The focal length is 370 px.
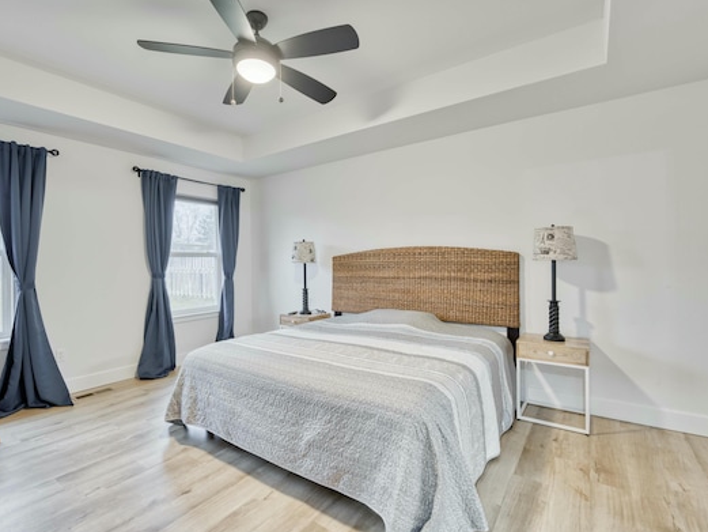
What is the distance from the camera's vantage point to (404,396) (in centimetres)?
175

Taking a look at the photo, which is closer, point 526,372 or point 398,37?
point 398,37

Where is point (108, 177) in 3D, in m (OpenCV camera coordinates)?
(-2.57, -0.92, 3.70)

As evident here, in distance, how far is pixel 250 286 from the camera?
209 inches

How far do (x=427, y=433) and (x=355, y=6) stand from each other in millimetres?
2390

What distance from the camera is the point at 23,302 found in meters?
3.03

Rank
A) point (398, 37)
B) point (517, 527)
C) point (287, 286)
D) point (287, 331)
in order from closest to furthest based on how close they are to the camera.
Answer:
point (517, 527), point (398, 37), point (287, 331), point (287, 286)

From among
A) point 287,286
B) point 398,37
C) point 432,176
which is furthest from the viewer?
point 287,286

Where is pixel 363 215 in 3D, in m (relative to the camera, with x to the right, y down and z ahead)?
(0.10, -0.58, 4.25)

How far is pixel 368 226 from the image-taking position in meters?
4.20

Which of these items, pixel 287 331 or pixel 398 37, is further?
pixel 287 331

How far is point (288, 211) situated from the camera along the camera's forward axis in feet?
16.2

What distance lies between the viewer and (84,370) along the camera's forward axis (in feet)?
11.6

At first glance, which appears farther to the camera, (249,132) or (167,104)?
(249,132)

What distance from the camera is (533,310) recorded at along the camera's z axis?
10.7 ft

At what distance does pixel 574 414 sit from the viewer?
3.05 m

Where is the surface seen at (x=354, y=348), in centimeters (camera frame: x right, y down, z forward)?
(-1, 57, 255)

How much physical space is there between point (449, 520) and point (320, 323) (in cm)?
219

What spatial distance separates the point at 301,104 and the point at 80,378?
3416mm

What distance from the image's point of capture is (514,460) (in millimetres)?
2342

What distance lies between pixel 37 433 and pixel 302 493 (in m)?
2.13

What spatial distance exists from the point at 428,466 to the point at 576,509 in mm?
918

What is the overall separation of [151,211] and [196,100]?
1.39 metres
